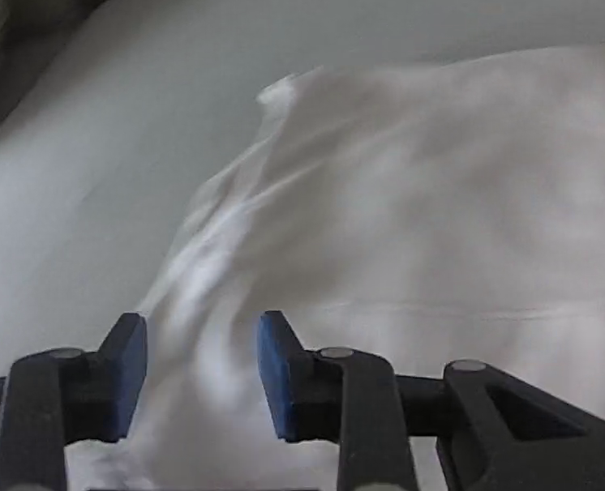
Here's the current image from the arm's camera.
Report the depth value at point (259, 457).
~0.24 m.
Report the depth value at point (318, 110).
~0.37 m.
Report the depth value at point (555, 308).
~0.23 m.
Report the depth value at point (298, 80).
~0.40 m.
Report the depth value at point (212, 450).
~0.25 m.
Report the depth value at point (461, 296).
~0.25 m.
